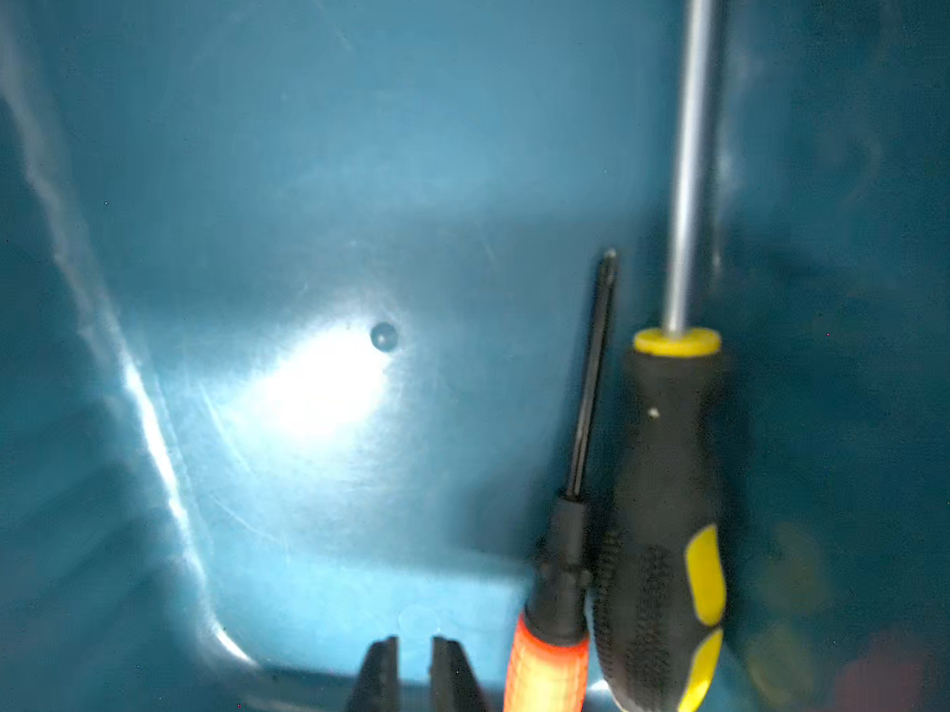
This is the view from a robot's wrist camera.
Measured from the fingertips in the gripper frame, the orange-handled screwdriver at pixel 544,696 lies three centimetres to the right, three centimetres down and one centimetre forward.
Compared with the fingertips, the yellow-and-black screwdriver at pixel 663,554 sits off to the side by five centimetres to the right.
